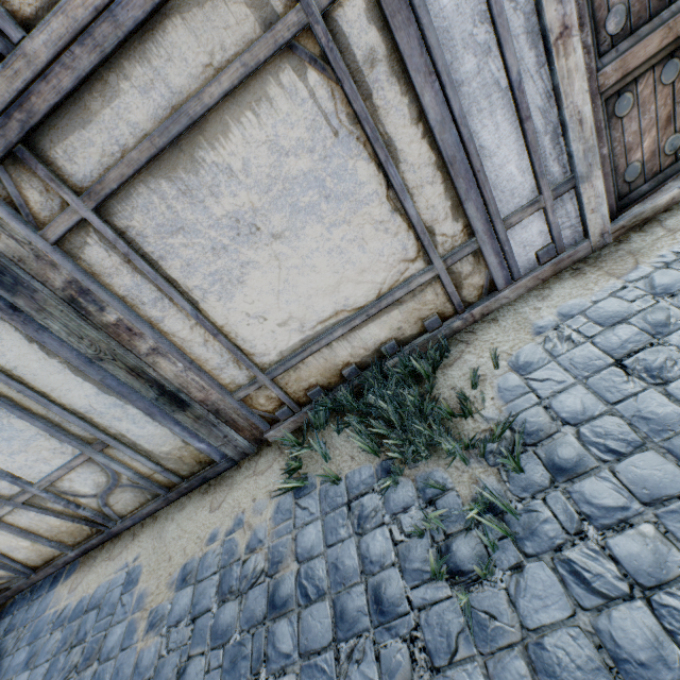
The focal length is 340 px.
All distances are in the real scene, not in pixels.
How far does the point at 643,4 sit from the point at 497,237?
1.53 metres

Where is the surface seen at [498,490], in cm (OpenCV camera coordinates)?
(93, 88, 198)

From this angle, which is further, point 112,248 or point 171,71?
point 112,248

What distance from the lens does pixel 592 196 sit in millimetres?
2557

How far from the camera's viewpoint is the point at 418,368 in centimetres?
276

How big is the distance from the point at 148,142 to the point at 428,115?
173 cm

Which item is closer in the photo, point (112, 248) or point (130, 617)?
point (112, 248)

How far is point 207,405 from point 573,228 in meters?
3.48

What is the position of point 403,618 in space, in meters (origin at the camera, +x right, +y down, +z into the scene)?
(0.34, 1.49, 1.81)

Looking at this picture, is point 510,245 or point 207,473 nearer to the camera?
point 510,245

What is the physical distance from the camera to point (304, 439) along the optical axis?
3176 mm

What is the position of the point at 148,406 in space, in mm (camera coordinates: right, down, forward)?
(-1683, 583, 2984)

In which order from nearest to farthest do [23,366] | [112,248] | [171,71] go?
[171,71] → [112,248] → [23,366]

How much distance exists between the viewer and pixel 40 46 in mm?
1738

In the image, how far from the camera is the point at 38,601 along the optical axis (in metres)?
3.83

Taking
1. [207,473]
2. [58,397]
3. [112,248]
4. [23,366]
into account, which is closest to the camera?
[112,248]

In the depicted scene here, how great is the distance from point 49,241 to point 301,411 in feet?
7.57

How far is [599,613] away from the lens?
1.44 metres

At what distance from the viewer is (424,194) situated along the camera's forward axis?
2.44 meters

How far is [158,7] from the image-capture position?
1.74 m

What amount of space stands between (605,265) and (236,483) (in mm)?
3753

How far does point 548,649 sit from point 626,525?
2.13 feet

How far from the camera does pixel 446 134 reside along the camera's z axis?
223 centimetres
